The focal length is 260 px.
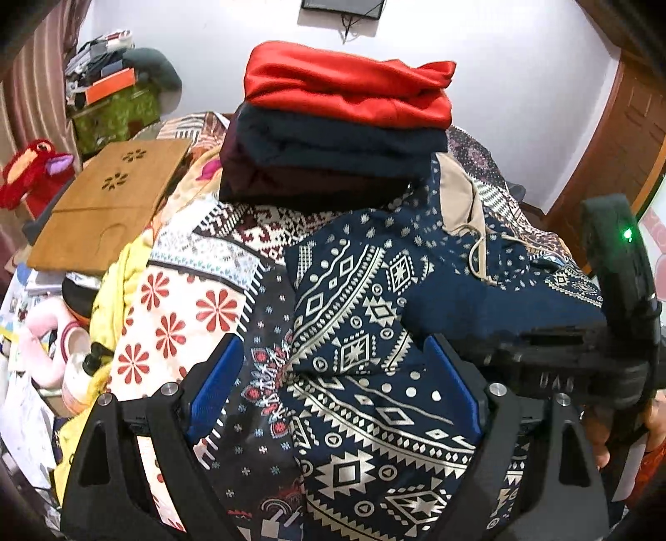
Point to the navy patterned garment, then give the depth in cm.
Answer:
(375, 299), 24.9 cm

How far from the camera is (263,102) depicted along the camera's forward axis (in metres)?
0.18

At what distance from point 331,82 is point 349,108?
0.03m

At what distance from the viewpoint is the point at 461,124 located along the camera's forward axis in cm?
130.8

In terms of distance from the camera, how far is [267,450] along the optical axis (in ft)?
0.47

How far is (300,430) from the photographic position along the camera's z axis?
5.93 inches

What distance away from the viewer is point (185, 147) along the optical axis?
1.937 feet

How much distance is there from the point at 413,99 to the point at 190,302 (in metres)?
0.30

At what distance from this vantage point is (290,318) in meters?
0.24

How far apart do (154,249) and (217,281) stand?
0.09 meters

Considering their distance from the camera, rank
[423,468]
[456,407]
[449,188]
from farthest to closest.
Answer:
[449,188], [423,468], [456,407]

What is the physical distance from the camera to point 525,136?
4.220ft

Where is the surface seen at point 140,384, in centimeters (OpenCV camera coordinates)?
(-17.1, 10.1, 16.0)

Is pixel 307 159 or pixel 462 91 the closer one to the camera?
pixel 307 159

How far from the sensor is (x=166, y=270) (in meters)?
0.21

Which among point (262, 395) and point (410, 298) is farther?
point (410, 298)

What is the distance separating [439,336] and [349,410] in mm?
98

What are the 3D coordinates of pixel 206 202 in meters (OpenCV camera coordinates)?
(-0.161, -0.085, 0.286)
